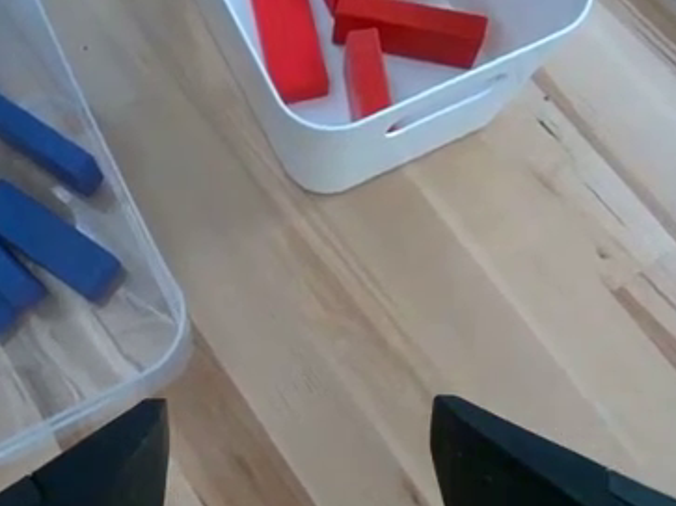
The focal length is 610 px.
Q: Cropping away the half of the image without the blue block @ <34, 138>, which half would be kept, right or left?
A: Left
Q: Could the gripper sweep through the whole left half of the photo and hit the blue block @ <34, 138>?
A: Yes
